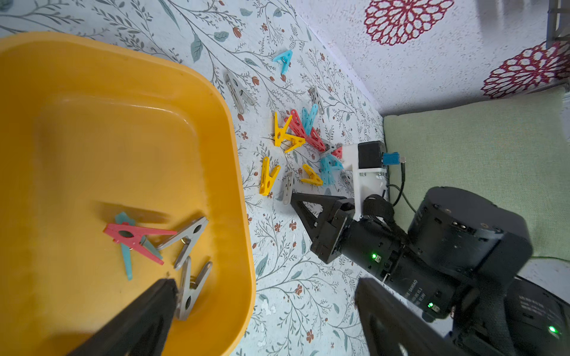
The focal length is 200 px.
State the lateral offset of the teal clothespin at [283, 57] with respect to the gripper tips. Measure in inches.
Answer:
1.0 inches right
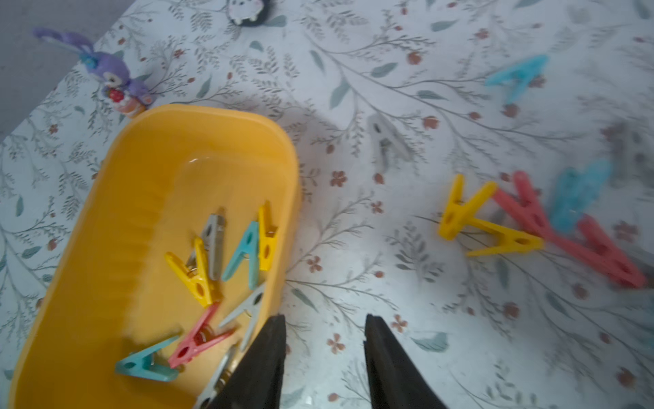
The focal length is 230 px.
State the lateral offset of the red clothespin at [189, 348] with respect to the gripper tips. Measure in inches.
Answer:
4.5 inches left
